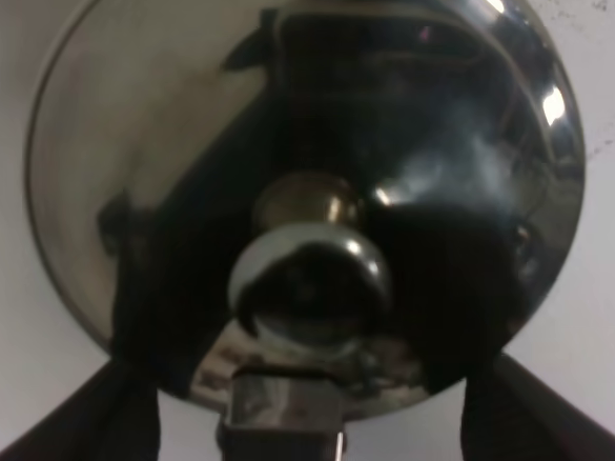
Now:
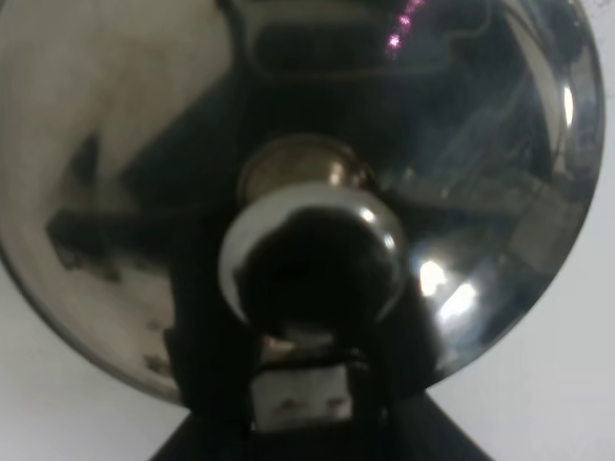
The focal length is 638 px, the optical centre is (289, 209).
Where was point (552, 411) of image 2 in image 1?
out of view
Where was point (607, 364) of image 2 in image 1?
out of view
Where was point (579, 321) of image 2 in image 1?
out of view
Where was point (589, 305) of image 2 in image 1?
out of view
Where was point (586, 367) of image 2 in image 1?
out of view
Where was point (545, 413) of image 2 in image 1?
out of view
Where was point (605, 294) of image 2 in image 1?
out of view
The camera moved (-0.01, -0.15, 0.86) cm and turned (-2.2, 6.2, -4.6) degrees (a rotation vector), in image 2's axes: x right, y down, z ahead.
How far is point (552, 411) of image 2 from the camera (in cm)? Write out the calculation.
Match in image 1: out of view, so can't triangulate
Estimated depth ≈ 21.8 cm
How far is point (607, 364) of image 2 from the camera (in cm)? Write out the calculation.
Match in image 1: out of view, so can't triangulate
Estimated depth ≈ 20.9 cm
